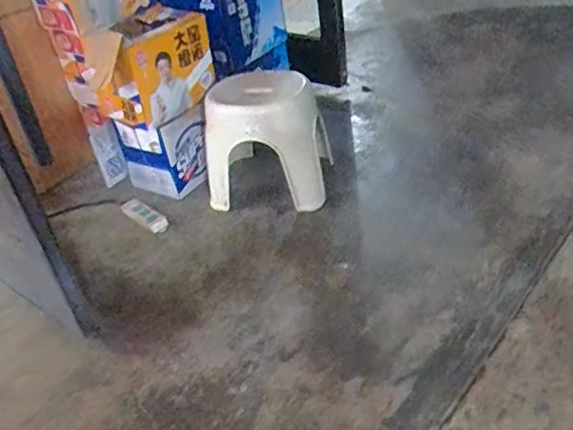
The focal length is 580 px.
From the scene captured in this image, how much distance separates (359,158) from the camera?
1.857m

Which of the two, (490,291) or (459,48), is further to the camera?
(459,48)

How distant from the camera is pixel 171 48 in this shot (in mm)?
1646

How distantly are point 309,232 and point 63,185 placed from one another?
1.013 meters

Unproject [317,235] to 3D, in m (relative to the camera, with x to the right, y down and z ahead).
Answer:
(0.082, 0.055, 1.551)

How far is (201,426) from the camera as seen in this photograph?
111.2 cm

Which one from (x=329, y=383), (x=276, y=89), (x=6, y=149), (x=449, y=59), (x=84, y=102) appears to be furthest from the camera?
(x=449, y=59)

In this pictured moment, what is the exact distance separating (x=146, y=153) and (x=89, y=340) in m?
0.634

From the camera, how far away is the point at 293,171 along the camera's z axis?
161.0cm

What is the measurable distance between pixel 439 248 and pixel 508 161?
0.438 metres

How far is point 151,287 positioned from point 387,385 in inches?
25.93

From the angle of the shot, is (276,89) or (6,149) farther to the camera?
(276,89)

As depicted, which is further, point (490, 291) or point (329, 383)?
point (490, 291)

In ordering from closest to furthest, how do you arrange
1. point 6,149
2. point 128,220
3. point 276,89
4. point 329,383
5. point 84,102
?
point 6,149
point 329,383
point 276,89
point 128,220
point 84,102

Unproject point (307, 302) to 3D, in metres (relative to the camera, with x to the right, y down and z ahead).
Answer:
(0.048, 0.206, 1.356)

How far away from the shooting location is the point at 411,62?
8.004 ft

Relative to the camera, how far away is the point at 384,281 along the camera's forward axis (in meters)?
1.367

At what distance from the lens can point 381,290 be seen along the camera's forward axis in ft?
4.418

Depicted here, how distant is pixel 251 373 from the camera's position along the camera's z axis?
119.4cm

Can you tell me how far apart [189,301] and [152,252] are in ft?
0.791

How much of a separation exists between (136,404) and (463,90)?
5.285 ft

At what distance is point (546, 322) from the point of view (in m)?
1.219

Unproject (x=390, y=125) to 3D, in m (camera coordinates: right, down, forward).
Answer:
(0.360, -0.312, 2.012)
